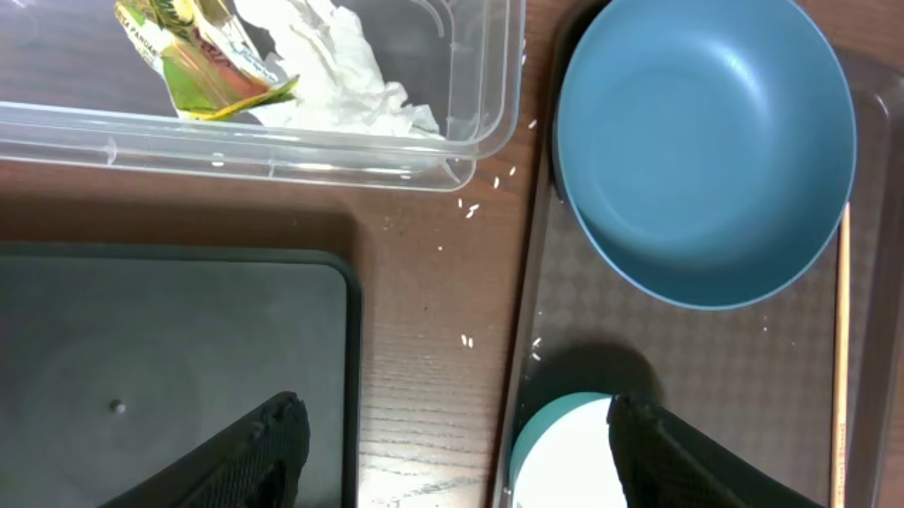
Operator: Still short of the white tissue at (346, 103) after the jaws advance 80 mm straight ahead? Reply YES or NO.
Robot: YES
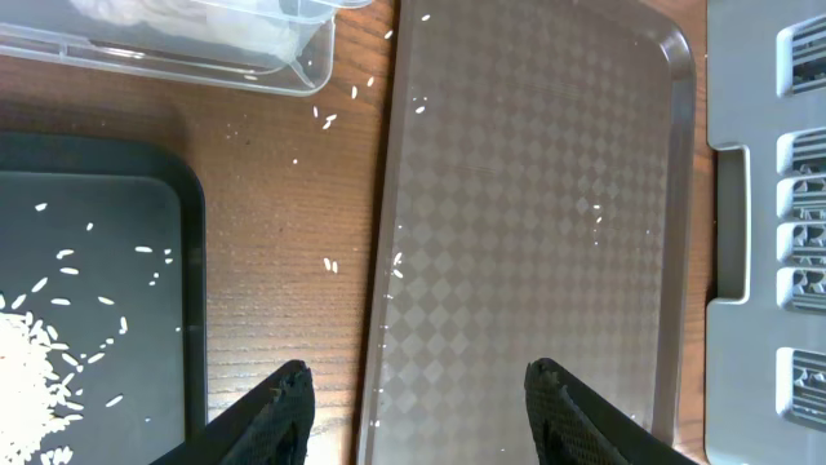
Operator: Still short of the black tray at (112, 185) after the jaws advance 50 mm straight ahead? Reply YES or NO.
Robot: YES
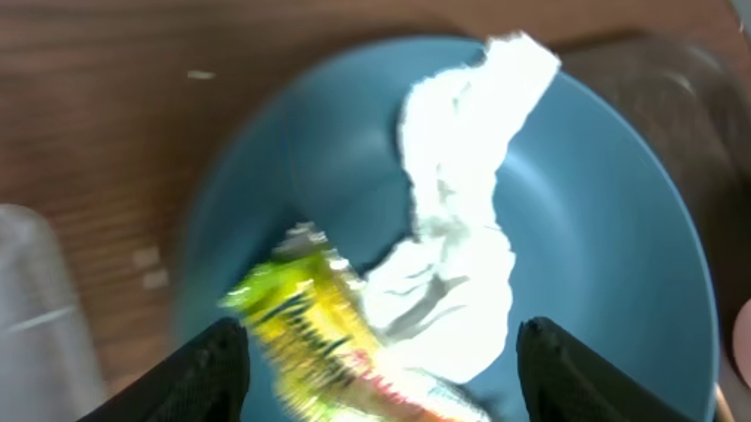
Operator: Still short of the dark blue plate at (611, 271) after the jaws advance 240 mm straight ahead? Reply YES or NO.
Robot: NO
